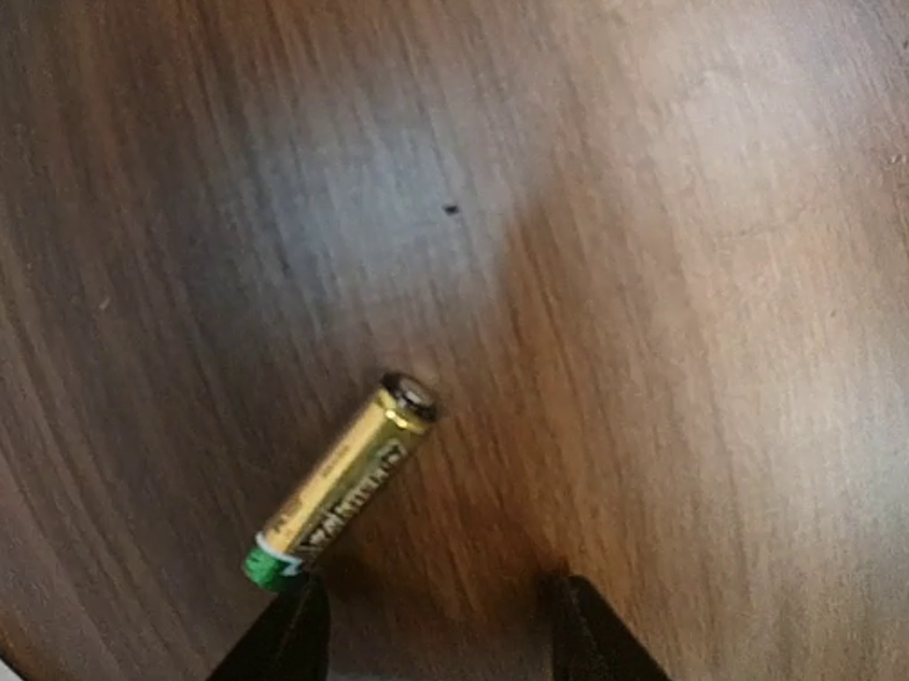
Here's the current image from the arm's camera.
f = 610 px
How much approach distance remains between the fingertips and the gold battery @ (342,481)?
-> 1.0 cm.
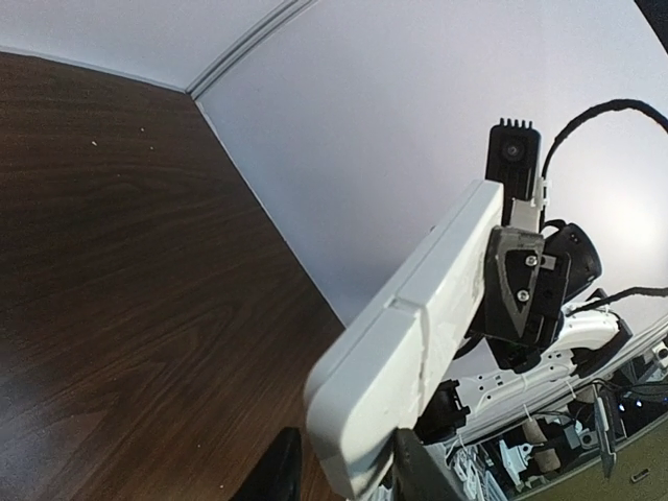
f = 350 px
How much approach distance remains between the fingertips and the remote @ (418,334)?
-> 1.0 cm.
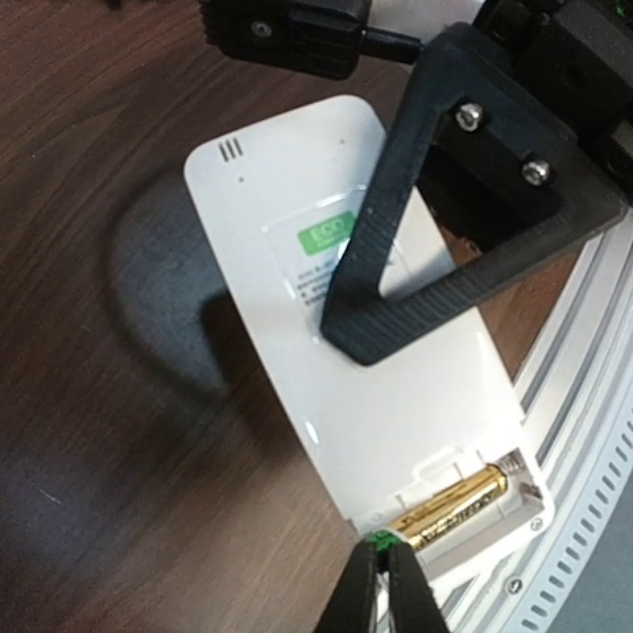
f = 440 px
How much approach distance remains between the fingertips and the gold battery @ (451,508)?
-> 1.4 cm.
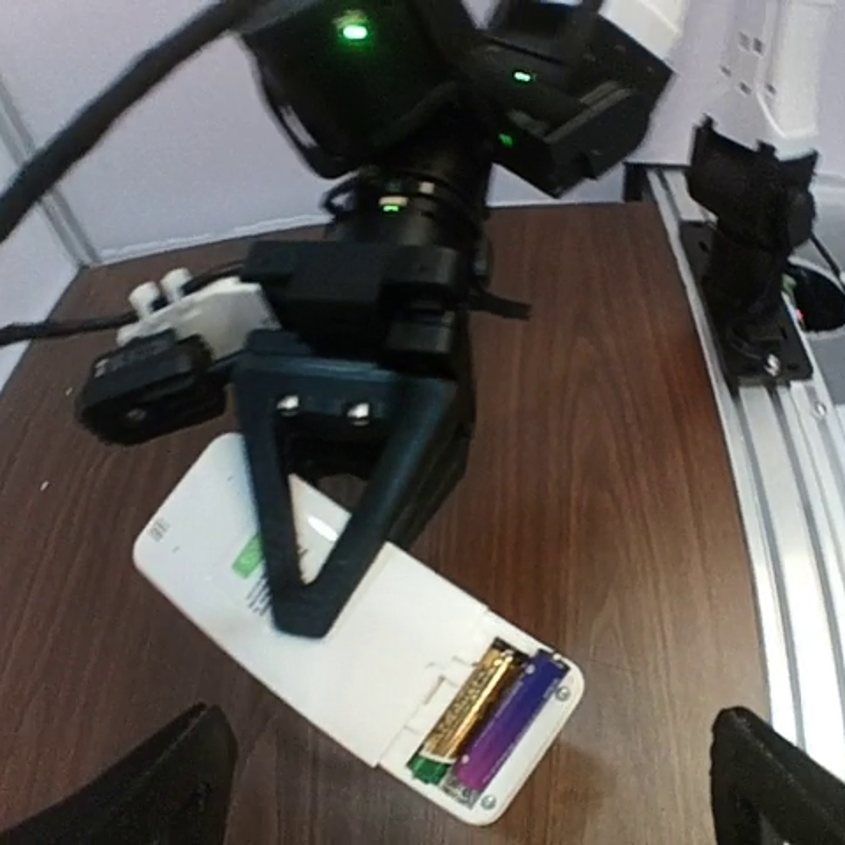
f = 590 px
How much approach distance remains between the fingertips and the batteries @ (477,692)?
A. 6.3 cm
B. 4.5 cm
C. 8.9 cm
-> B
